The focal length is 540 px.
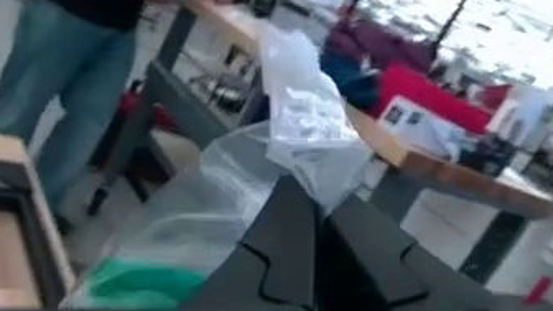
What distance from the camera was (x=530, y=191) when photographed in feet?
4.776

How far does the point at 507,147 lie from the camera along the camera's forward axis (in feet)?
4.383

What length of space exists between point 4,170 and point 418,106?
0.803 m

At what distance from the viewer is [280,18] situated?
5.641 ft

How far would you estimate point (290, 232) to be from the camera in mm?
79

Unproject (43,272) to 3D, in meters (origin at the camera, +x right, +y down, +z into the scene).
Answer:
(-0.234, 0.116, 0.531)

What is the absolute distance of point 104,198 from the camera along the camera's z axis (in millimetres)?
2312

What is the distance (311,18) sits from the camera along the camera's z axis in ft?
5.322

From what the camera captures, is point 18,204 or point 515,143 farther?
point 515,143

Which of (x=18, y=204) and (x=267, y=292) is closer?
(x=267, y=292)

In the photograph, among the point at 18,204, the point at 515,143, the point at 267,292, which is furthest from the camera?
the point at 515,143

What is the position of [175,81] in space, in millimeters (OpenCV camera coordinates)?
(-367, -269, 1900)

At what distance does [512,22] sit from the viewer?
428.7 centimetres

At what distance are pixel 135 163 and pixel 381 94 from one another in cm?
166.2

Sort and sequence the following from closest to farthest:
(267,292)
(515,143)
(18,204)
(267,292) → (18,204) → (515,143)

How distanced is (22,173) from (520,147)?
1179mm

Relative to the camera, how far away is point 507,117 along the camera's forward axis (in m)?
1.322

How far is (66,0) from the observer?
1385 millimetres

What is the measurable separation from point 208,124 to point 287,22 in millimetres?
415

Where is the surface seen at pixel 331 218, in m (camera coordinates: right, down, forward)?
(0.008, 0.010, 0.085)

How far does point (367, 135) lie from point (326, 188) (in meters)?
1.053

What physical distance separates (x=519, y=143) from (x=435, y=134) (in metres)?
0.346
